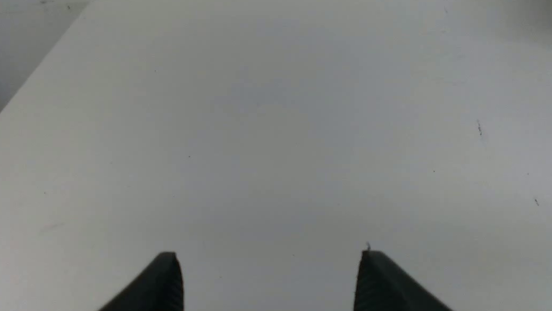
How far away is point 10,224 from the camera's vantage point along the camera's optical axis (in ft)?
1.057

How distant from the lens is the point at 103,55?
1.576 feet

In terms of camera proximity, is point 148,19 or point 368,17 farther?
point 148,19

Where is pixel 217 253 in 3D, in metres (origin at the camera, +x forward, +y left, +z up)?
(0.288, 0.035, -0.059)

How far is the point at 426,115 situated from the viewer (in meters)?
0.364

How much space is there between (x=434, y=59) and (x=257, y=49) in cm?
15.9

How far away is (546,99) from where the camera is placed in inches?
14.32

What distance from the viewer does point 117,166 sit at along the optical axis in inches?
13.96

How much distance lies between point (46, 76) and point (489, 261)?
1.359 feet

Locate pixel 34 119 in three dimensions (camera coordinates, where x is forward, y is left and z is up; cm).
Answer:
(41.0, 20.9, 3.1)

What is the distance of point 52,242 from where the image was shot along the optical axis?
0.307m

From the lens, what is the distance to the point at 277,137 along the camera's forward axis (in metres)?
0.362

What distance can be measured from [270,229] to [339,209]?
4.6cm

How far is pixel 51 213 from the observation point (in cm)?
32.6

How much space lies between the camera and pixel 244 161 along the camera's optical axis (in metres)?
0.346

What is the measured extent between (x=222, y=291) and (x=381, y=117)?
181mm

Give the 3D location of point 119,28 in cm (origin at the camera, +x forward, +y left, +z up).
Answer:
(52.2, 17.0, 13.8)

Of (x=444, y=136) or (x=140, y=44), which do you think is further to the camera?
(x=140, y=44)

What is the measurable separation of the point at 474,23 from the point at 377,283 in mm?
413

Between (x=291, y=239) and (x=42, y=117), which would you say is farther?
(x=42, y=117)

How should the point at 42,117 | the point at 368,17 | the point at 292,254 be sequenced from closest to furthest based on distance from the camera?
1. the point at 292,254
2. the point at 42,117
3. the point at 368,17

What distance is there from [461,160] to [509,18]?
200 millimetres

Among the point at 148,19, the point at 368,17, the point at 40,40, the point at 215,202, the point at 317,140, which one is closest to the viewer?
the point at 215,202
